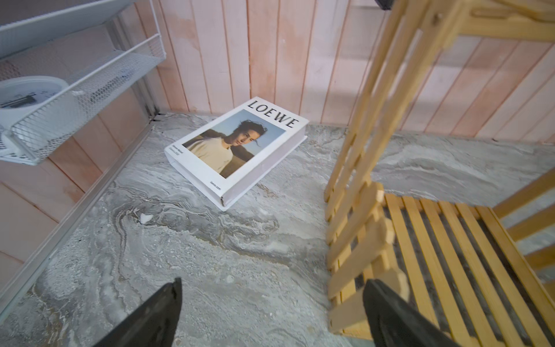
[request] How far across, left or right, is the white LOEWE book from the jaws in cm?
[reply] The left/right gap between the gripper fingers and the white LOEWE book measures 8.1 cm to the left.
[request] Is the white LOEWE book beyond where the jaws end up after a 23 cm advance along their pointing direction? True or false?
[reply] true
